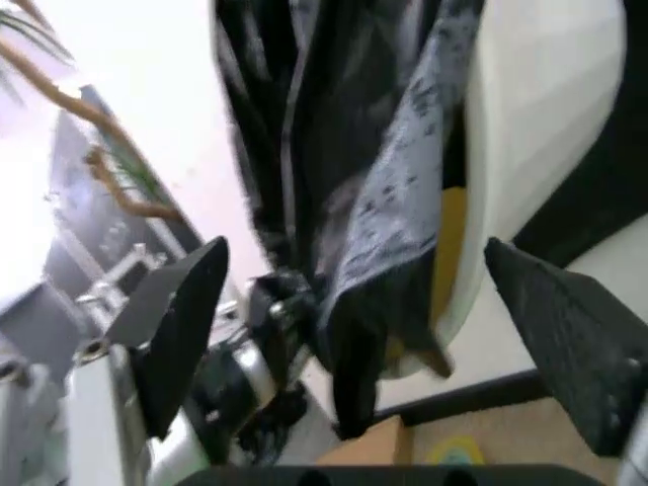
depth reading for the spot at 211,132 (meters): 0.69
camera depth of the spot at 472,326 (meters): 0.61
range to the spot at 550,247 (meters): 0.45
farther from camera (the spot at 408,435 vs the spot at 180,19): spot at 408,435
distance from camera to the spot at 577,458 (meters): 0.50
